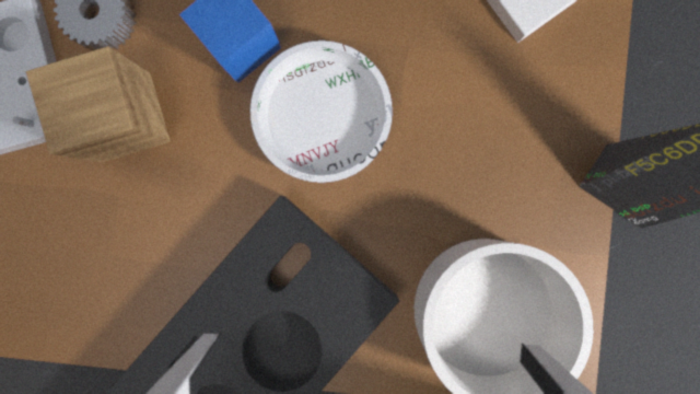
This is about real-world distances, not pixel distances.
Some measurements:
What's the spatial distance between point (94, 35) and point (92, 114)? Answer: Approximately 6 cm.
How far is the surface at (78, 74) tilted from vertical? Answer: Approximately 90°.
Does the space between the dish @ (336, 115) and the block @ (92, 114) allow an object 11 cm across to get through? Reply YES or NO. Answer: NO.
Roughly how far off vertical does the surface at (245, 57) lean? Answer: Approximately 0°.
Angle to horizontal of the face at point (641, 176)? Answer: Approximately 69°.
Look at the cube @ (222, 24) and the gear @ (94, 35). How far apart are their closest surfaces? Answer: Approximately 4 cm.
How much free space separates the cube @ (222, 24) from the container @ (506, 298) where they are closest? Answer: Approximately 15 cm.
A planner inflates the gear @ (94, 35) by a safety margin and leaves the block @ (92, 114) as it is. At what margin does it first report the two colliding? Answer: Approximately 2 cm.
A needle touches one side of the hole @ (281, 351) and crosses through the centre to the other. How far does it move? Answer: Approximately 4 cm.
